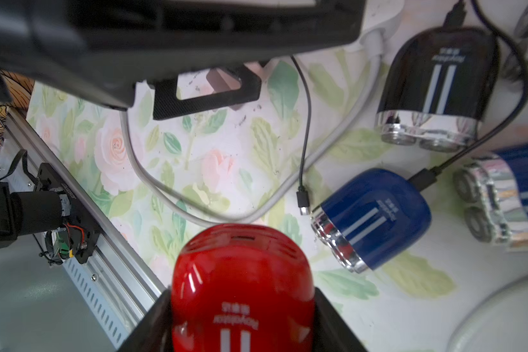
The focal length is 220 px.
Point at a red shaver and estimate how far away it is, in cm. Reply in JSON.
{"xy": [243, 283], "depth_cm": 7.1}
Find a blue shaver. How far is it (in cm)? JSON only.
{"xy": [375, 216], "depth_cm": 14.8}
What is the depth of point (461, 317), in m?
0.150
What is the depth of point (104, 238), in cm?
33.0
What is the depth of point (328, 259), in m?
0.190
